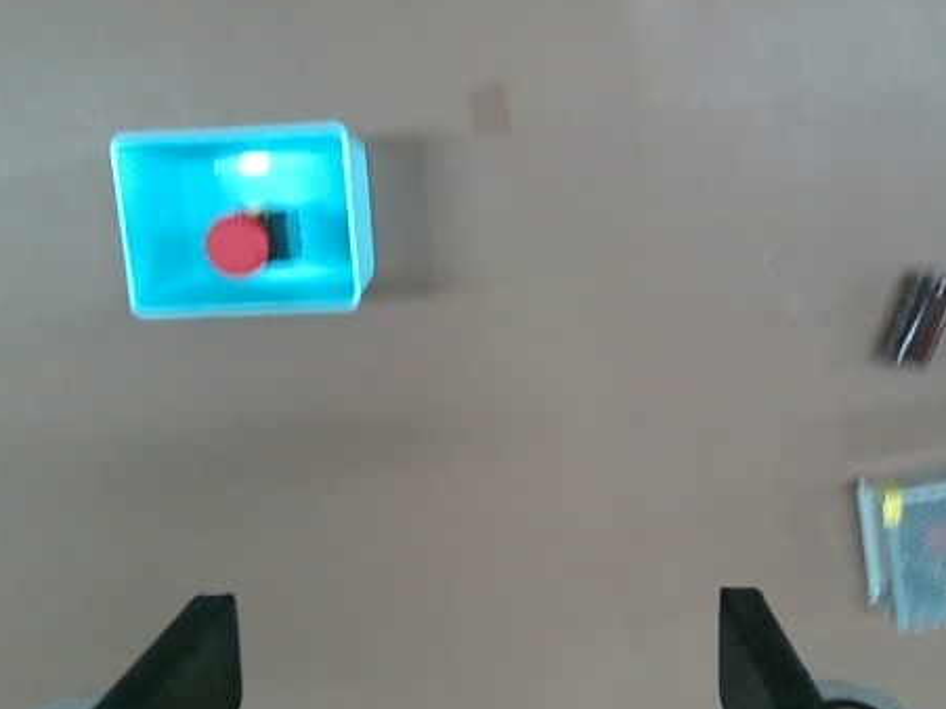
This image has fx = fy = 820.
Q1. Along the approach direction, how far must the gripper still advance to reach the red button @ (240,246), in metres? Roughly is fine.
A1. 0.33 metres

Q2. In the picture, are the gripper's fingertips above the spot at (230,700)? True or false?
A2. True

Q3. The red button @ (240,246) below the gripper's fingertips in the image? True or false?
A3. False

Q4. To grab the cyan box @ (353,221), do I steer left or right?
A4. Left

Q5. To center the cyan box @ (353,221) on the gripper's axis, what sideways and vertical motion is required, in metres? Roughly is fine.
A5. 0.10 metres to the left; 0.08 metres up

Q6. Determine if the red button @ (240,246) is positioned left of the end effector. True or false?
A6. True

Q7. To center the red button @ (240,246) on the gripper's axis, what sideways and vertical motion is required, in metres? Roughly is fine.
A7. 0.17 metres to the left; 0.07 metres up

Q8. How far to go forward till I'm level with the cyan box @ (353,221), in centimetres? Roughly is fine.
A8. 34 centimetres

